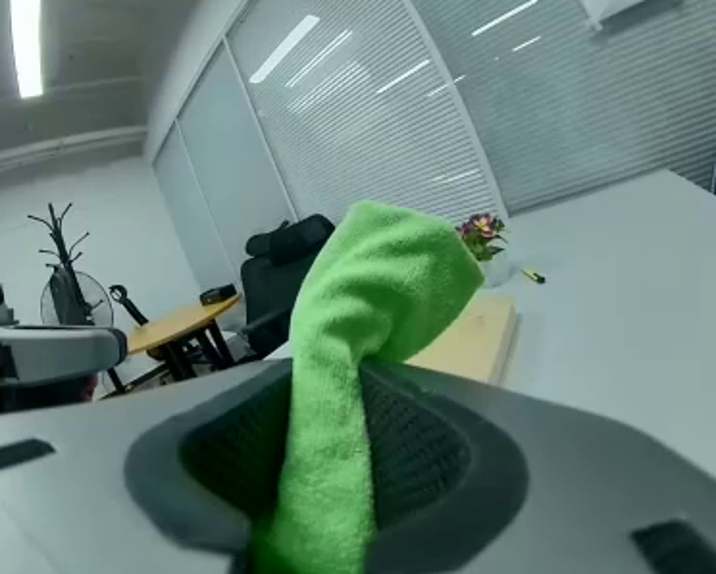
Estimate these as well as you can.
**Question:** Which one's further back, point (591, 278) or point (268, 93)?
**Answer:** Point (268, 93)

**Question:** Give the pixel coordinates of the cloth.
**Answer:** (341, 405)

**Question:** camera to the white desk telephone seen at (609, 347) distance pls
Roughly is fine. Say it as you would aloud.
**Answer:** Not in this picture

